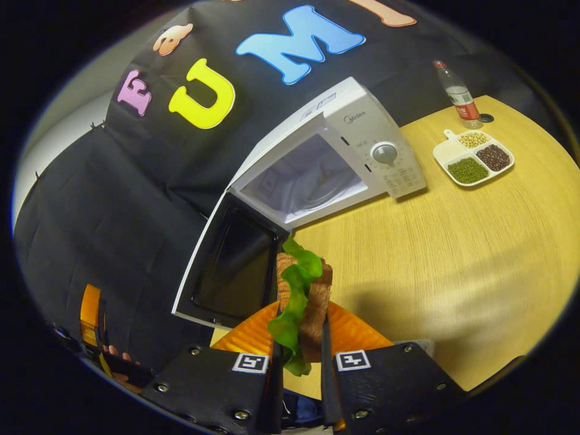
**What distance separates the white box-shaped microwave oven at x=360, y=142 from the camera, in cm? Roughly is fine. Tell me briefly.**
The range from the camera to the white box-shaped microwave oven at x=360, y=142 is 27 centimeters.

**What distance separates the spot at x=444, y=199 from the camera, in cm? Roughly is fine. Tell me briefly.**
The range from the camera to the spot at x=444, y=199 is 27 centimeters.

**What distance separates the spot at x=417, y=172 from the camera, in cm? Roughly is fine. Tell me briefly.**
The range from the camera to the spot at x=417, y=172 is 28 centimeters.

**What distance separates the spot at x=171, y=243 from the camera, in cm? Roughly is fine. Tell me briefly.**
The range from the camera to the spot at x=171, y=243 is 120 centimeters.

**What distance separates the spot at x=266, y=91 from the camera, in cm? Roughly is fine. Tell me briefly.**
The range from the camera to the spot at x=266, y=91 is 51 centimeters.

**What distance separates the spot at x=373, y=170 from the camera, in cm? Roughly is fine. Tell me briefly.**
The range from the camera to the spot at x=373, y=170 is 30 centimeters.

